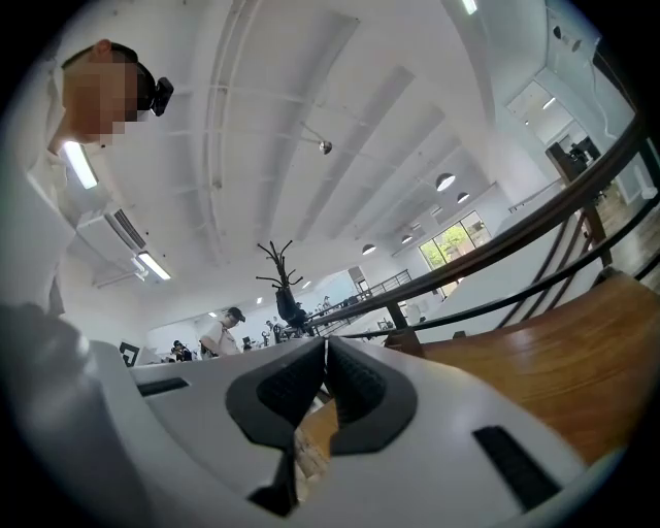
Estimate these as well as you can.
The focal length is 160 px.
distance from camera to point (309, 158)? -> 2.83 m
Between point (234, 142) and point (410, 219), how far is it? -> 6.89 m
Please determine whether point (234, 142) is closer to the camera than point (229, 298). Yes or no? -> yes
